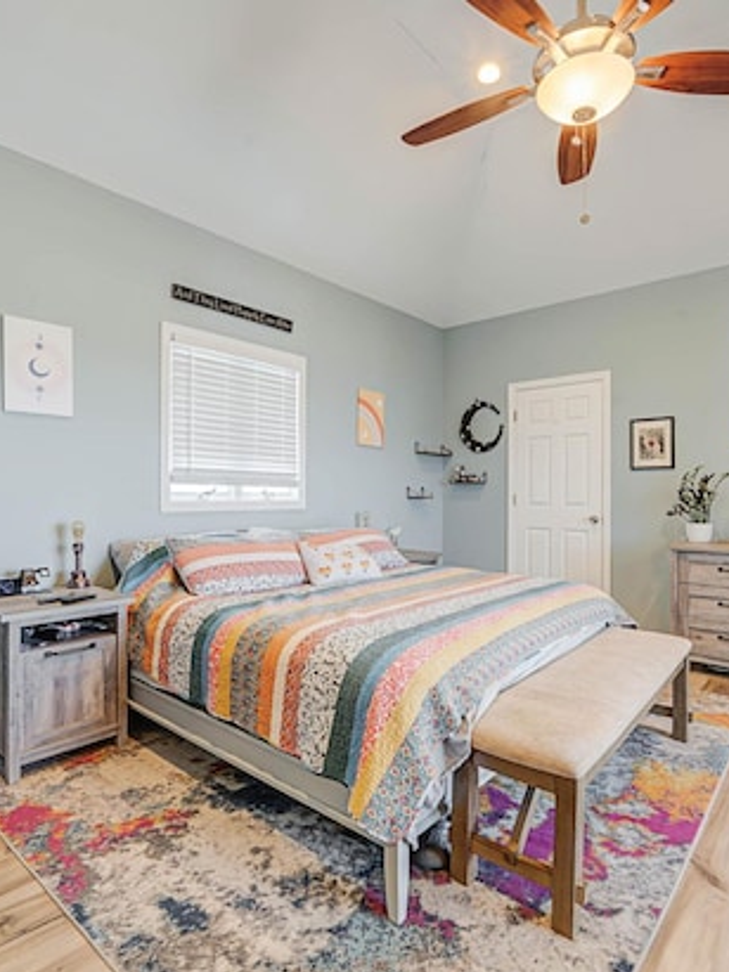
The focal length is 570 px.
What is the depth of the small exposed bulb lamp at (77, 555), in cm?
287.3
